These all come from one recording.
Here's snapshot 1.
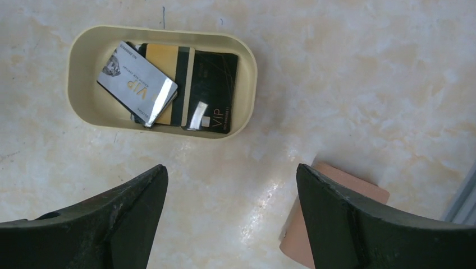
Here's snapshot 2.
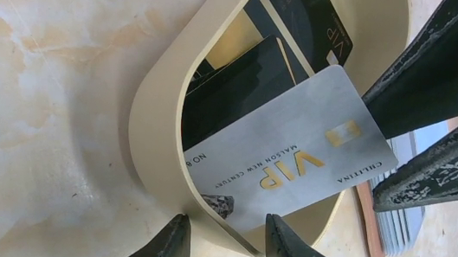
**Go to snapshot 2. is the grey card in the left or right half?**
right

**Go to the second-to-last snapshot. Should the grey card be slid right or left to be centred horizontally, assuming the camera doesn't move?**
right

